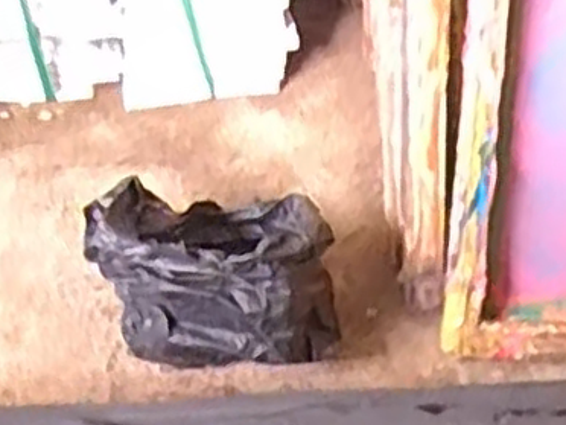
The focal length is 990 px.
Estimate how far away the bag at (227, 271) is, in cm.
77.0
